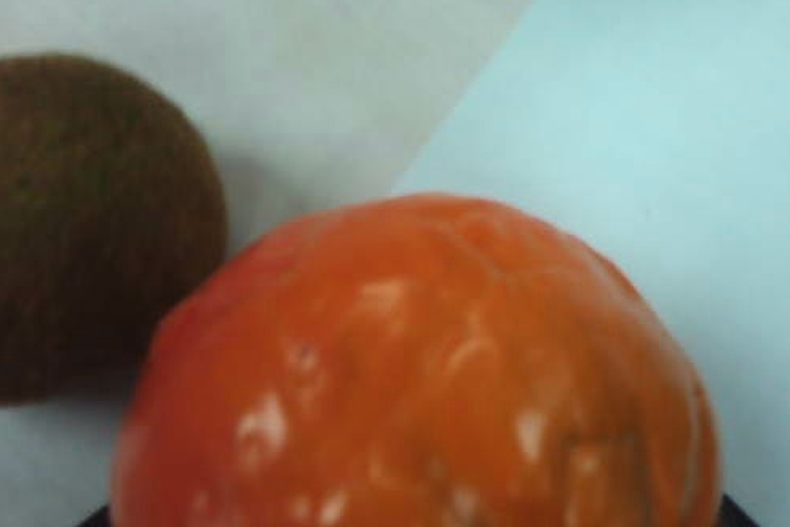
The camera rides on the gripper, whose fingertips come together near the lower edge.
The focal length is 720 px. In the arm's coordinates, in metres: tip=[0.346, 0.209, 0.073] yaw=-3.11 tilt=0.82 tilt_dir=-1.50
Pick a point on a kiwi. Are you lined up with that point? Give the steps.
Kiwi: pixel (99, 202)
Spot straight below the gripper: (421, 502)
Gap right in the picture ≈ -0.052 m
Gap up in the picture ≈ 0.043 m
Picture right, in the arm's axes = (cos(yaw), sin(yaw)) = (cos(-3.11), sin(-3.11)) = (-1.000, -0.032)
Picture up, in the arm's axes = (-sin(yaw), cos(yaw)) = (0.032, -1.000)
Move = gap right * picture right + gap up * picture up = -0.052 * (-1.000, -0.032) + 0.043 * (0.032, -1.000) = (0.053, -0.041) m
Target = tip + move = (0.346, 0.209) + (0.053, -0.041) = (0.399, 0.168) m
Distance to move = sqrt(0.053^2 + (-0.041)^2) = 0.067 m
Lined up (within 0.02 m)? 0.067 >= 0.02, so no
